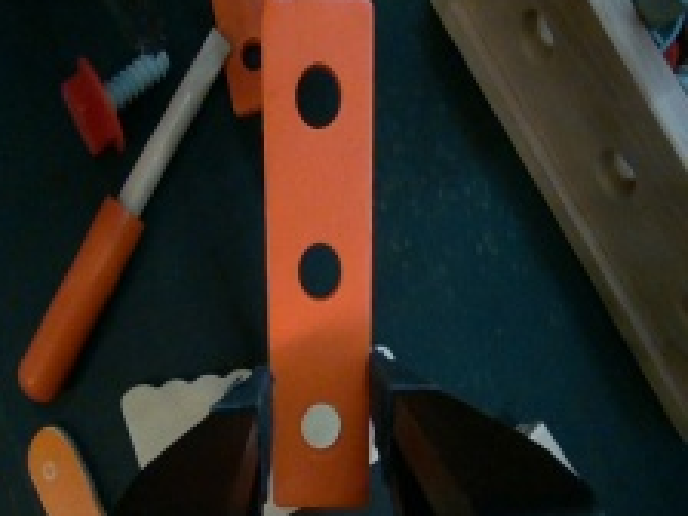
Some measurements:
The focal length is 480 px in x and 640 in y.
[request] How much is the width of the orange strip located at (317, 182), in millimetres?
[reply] I'd put it at 28 millimetres.
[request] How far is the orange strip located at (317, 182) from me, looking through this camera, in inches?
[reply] Roughly 5.2 inches from the viewpoint.
